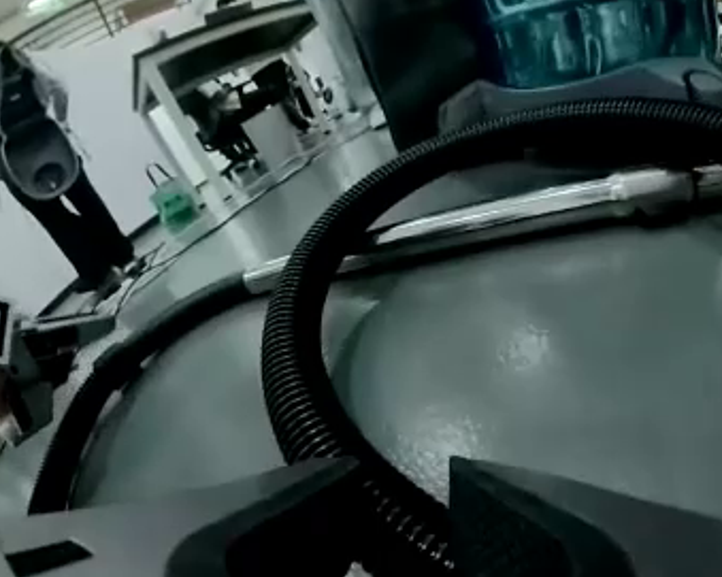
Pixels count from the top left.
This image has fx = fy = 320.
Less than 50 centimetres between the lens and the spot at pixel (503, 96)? yes
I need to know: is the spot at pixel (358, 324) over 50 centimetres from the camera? no
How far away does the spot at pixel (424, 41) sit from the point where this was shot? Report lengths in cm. 39.7 centimetres
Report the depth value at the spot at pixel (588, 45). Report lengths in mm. 220 millimetres
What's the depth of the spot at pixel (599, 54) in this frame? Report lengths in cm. 22.0 centimetres
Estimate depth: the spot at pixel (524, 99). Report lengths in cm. 28.5 centimetres
